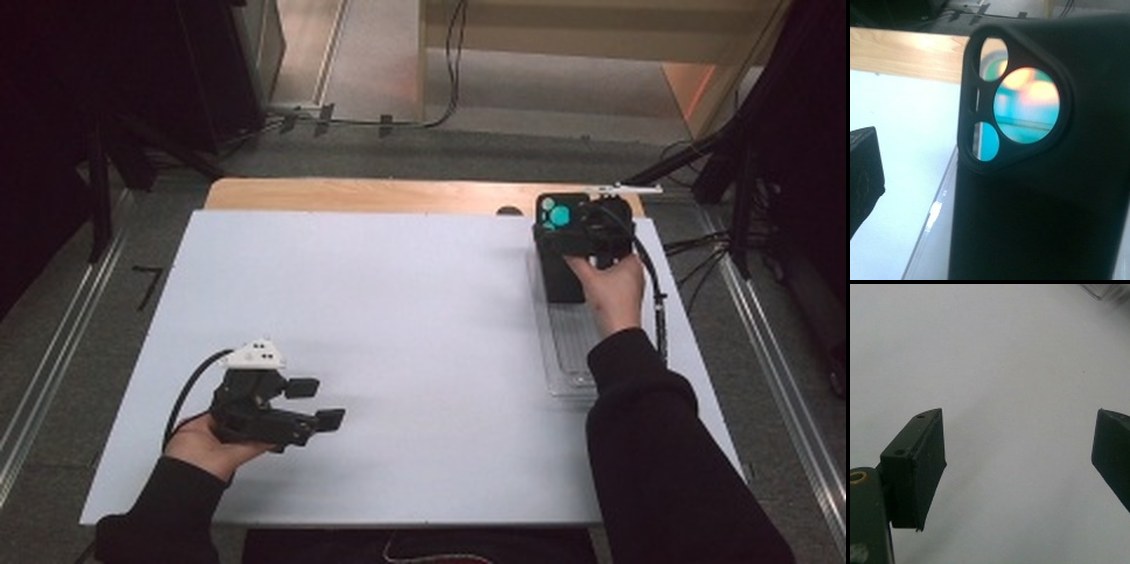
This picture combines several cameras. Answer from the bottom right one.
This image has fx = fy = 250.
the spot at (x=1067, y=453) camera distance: 0.197 m.
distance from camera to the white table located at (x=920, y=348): 0.198 m.
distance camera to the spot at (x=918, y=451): 0.076 m.
